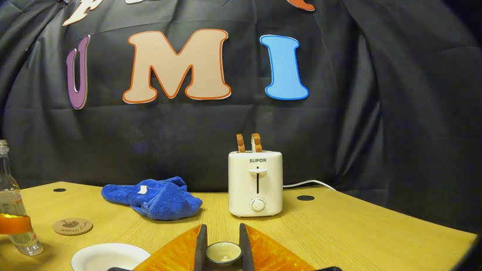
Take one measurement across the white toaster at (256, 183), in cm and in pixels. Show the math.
Physical size ≈ 12.8 cm
Edges: (228, 183), (282, 183)
Size in the image = 282 − 228 = 54 px
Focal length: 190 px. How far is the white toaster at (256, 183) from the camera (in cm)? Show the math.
Depth = focal length × physical size ÷ size in the image = 190 × 12.8 ÷ 54 = 45.0 cm
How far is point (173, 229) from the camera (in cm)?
35.7
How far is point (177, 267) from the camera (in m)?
0.08
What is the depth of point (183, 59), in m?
0.60
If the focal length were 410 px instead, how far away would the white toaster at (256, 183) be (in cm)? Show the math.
Depth = focal length × physical size ÷ size in the image = 410 × 12.8 ÷ 54 = 97.2 cm
